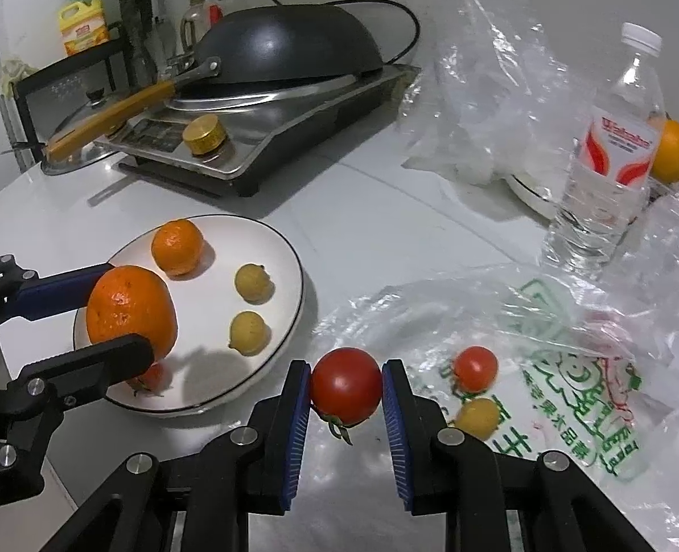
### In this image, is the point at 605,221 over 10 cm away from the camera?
Yes.

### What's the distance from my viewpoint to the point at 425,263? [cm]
It's about 28.6 cm away.

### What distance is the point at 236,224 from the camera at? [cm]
It's roughly 28.1 cm from the lens.

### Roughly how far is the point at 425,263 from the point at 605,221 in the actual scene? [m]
I get 0.157 m.

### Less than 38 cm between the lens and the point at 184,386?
Yes.

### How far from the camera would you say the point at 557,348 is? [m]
Around 0.196 m.

